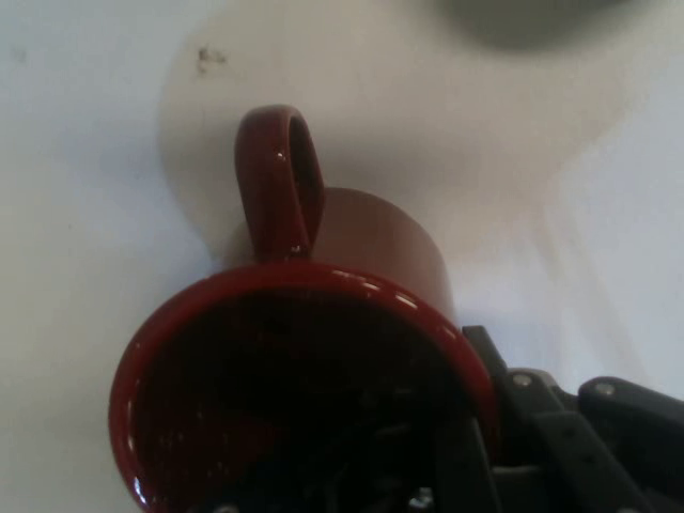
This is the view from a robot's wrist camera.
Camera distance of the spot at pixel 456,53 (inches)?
8.4 inches
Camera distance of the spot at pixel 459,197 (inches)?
9.0 inches
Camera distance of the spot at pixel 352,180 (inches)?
9.0 inches
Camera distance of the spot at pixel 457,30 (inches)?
8.3 inches
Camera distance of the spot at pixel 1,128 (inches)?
9.3 inches
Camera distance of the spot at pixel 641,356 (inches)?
9.4 inches
